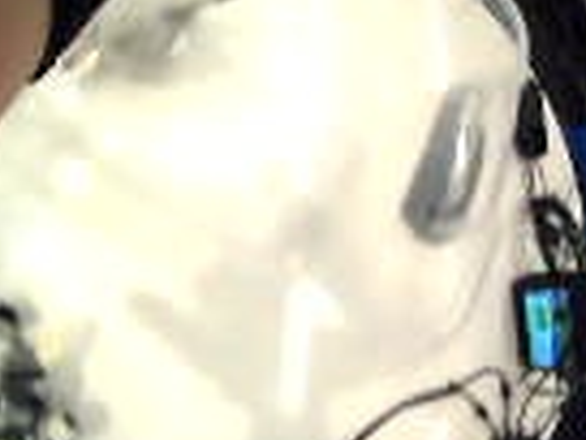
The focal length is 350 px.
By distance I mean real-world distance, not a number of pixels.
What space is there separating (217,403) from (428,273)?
213 millimetres

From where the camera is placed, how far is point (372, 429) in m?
0.274

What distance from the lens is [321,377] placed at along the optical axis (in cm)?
26.4

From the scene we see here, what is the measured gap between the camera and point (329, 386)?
265 millimetres

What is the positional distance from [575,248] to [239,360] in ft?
1.421

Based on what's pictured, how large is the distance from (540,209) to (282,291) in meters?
0.338

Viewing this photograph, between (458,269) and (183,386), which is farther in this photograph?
(458,269)

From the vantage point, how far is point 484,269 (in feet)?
1.098

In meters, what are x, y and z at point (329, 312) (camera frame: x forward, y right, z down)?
(0.272, 0.029, 0.073)

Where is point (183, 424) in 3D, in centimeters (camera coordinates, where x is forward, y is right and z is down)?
(21.6, -7.7, 14.6)

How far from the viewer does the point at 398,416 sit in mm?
289

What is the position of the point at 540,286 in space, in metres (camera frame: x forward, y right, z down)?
(0.315, 0.265, 0.076)

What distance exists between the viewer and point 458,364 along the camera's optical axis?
0.313 m

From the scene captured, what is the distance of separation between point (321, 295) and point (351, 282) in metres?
0.028

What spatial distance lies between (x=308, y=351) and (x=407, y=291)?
0.344 feet

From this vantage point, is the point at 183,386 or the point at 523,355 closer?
the point at 183,386

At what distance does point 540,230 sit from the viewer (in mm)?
366

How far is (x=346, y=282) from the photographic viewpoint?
0.278 metres

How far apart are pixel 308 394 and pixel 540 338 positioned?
10.33 inches

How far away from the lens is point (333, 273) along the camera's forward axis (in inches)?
10.81
